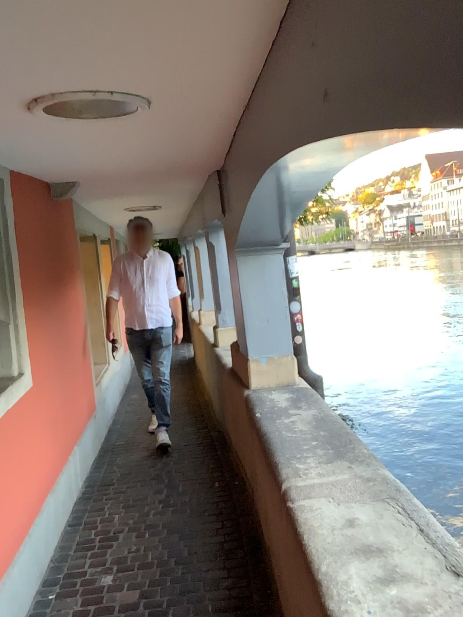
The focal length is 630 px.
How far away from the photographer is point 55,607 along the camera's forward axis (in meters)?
2.86

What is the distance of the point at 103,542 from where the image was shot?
348cm

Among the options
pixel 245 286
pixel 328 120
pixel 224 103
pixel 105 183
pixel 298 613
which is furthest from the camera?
pixel 105 183

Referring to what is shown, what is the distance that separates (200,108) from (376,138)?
1.40 m

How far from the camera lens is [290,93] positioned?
1430 millimetres

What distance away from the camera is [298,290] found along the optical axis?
163 inches

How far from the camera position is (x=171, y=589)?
292cm

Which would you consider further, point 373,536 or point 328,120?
point 373,536

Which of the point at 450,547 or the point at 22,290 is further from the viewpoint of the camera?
the point at 22,290

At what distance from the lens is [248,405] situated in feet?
11.4

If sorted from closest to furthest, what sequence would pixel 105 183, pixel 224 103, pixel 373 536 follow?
pixel 373 536 → pixel 224 103 → pixel 105 183

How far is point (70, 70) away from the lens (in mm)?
1646

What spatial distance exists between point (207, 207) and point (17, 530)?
2.39 m

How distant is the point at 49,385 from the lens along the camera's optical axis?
369 centimetres

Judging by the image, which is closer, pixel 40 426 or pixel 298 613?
pixel 298 613

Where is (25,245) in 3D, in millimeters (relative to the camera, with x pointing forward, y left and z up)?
(3521, 1135, 349)

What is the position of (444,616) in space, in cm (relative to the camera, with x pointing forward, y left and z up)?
(141, -47, -68)

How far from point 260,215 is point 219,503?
6.18 feet

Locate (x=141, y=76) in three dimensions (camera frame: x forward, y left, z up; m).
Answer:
(1.73, 0.25, 0.64)

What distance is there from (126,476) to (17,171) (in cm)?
226

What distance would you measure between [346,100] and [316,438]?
6.73 feet

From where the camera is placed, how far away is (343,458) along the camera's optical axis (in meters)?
2.49

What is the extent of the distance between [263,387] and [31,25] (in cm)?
277
